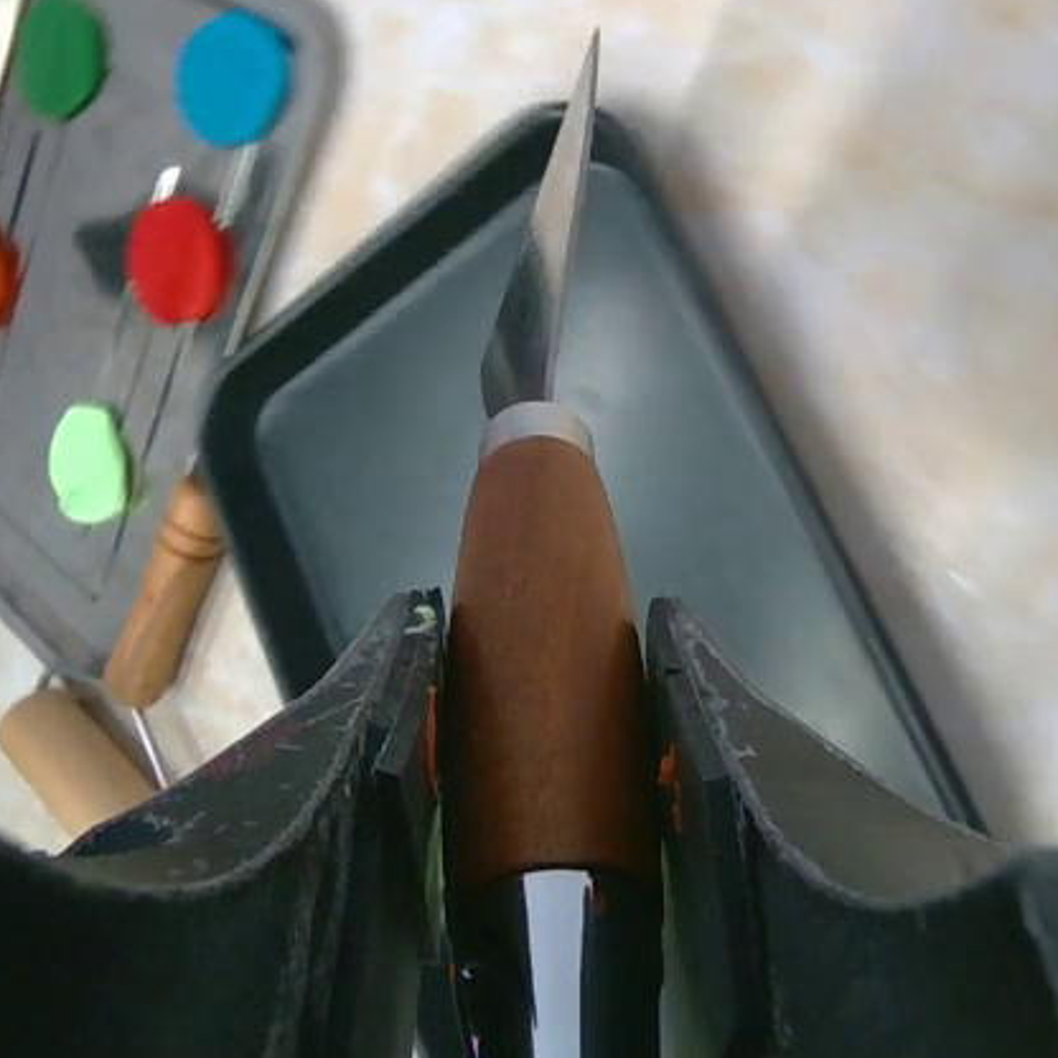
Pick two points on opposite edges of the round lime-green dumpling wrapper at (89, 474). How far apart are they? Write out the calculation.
Physical span ≈ 6.0 cm
Endpoints: (89, 403), (89, 525)
Apparent span = 525 - 403 = 122 px
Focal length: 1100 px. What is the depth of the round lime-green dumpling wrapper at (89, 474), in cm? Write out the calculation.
Depth = focal length * physical span / apparent span = 1100 * 6.0 / 122 = 54.1 cm
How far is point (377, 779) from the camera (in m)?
0.085
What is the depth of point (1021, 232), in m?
0.323
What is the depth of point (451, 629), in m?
0.132
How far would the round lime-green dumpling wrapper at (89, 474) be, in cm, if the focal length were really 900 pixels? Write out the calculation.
Depth = focal length * physical span / apparent span = 900 * 6.0 / 122 = 44.3 cm
